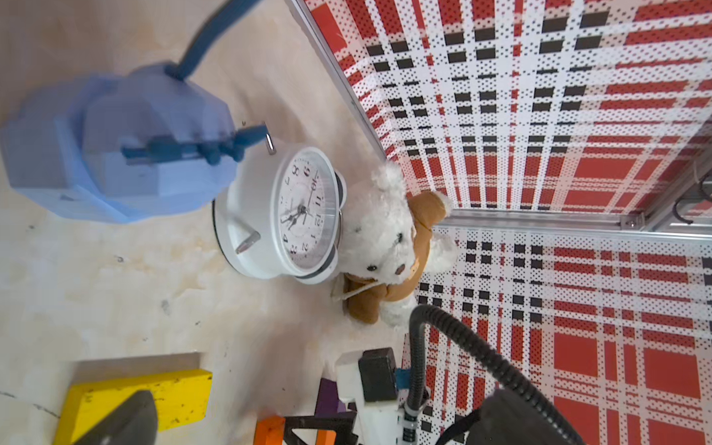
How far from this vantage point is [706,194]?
0.505m

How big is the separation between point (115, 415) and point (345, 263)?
0.314 metres

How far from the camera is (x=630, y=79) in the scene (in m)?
0.432

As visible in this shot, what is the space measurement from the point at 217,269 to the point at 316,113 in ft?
0.669

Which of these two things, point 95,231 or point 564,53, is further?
point 564,53

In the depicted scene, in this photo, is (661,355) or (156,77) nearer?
(156,77)

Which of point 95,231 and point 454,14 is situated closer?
point 95,231

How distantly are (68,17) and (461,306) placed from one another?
0.821 meters

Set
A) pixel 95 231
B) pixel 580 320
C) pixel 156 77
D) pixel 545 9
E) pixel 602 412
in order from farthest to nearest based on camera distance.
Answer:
pixel 580 320 > pixel 602 412 > pixel 545 9 > pixel 95 231 > pixel 156 77

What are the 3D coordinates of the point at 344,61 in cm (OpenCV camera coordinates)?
(-1.8, -20.9, 46.6)

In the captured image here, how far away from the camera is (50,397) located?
0.498 ft

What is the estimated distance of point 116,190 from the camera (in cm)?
10.8

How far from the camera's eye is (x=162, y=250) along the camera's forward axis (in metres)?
0.205

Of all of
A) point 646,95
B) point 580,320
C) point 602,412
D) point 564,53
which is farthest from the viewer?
point 580,320

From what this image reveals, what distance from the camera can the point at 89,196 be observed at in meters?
0.118

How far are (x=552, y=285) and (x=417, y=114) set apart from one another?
0.478 m

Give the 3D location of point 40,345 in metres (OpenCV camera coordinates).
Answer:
(-0.151, 0.055, 0.146)

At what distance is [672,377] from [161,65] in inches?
35.29

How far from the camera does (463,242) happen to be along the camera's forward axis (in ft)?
2.847

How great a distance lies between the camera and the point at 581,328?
0.738 metres

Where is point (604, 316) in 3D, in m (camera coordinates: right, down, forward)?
(0.484, 0.174, 0.734)

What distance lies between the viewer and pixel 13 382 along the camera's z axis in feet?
0.452

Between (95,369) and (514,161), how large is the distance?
0.657 meters
